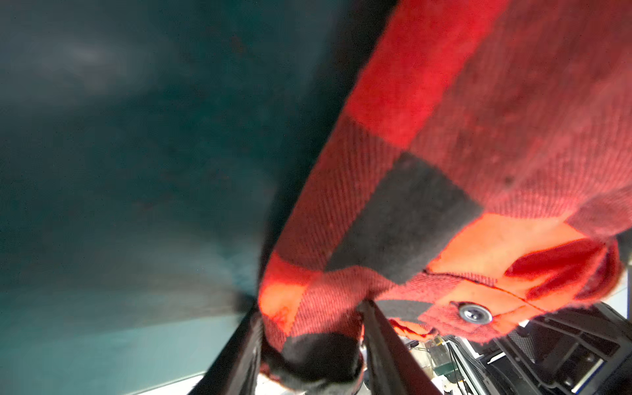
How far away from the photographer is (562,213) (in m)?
0.064

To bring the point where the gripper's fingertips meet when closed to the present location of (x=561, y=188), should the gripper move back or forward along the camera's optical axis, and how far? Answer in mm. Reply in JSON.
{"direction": "back", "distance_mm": 35}

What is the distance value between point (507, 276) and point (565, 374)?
0.159m

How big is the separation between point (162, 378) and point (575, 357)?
0.278 meters

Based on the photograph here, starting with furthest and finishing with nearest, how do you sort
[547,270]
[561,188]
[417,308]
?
[417,308], [547,270], [561,188]

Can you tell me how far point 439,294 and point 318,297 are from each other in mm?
57

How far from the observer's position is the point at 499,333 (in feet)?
0.366

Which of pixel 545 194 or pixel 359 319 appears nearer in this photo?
pixel 545 194

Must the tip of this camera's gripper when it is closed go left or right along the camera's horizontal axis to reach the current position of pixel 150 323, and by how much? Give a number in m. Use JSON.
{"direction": "left", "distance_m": 0.056}

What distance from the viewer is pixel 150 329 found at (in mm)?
79

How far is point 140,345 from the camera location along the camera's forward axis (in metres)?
0.085

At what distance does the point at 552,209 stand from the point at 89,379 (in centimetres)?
17.3

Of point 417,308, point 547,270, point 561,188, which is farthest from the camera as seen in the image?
point 417,308

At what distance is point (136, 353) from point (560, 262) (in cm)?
16.4

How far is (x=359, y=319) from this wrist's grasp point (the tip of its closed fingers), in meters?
0.020

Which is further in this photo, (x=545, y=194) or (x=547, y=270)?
(x=547, y=270)

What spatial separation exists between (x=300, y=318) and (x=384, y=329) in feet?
0.102

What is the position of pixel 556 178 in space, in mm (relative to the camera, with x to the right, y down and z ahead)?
(64, -4, 58)

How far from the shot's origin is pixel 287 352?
93mm

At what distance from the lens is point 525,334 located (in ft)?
0.605

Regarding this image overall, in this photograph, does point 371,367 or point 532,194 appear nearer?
point 532,194

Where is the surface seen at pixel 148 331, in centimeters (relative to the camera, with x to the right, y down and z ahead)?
(-6.0, 4.7, 8.0)

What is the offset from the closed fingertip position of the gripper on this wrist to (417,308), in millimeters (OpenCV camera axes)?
(50, 1, 11)

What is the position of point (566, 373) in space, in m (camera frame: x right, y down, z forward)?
(0.181, 0.120, 0.158)

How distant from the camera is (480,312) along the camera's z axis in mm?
103

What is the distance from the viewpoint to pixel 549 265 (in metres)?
0.081

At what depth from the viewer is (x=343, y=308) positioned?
86mm
